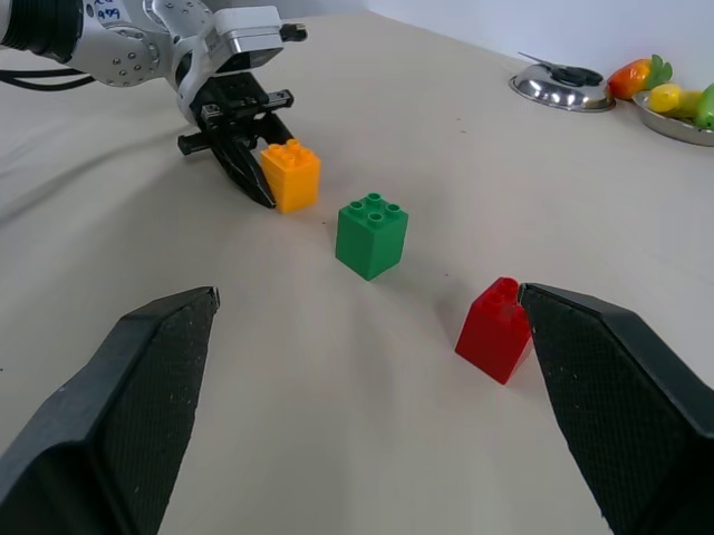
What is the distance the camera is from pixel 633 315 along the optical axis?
0.244 feet

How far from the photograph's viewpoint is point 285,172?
29.9 centimetres

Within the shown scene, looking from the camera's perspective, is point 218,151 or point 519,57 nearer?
point 218,151

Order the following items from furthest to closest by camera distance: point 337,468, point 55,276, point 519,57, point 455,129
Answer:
point 519,57 → point 455,129 → point 55,276 → point 337,468

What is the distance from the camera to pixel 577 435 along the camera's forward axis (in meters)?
0.078

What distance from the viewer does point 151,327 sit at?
0.071 meters

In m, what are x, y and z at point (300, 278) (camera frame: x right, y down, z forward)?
(-0.031, 0.008, 0.279)

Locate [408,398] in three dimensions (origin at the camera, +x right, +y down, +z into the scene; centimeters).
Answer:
(2.9, 6.5, 21.4)

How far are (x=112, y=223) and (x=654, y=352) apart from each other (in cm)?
32.9

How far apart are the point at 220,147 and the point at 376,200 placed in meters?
0.136

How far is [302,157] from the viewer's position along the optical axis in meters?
0.310

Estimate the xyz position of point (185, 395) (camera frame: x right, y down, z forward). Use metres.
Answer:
(-0.030, 0.024, 0.081)

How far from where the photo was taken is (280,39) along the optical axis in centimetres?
29.6

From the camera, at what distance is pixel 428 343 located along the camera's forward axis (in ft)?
0.792

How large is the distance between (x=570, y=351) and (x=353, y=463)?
13.2 centimetres

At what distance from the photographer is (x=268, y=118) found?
355 mm

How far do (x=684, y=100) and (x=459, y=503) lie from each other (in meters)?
0.576

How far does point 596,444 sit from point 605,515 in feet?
0.037

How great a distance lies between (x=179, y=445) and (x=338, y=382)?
0.483 ft

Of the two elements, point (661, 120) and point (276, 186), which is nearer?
point (276, 186)

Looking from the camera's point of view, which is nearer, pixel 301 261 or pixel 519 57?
pixel 301 261

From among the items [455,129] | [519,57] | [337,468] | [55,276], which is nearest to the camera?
[337,468]

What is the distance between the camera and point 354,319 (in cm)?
25.4
